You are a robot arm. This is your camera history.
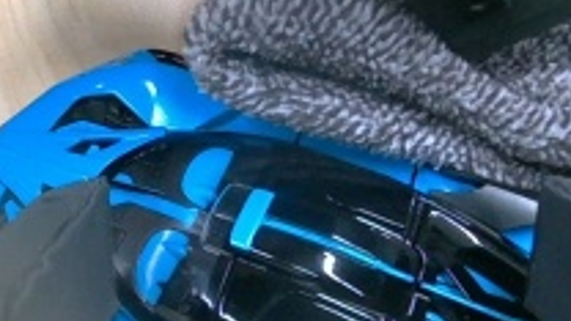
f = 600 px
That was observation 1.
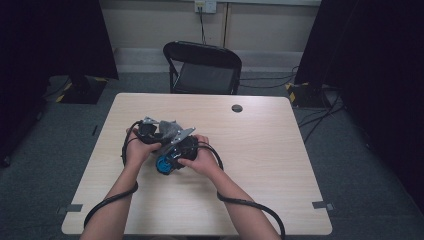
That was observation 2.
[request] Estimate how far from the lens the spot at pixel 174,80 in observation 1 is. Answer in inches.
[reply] 4.5 inches
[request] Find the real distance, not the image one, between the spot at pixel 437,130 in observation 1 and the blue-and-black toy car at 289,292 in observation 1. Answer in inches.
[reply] 1.8 inches
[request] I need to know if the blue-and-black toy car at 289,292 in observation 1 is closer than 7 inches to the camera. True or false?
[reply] True
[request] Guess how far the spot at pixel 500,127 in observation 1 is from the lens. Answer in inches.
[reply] 4.5 inches
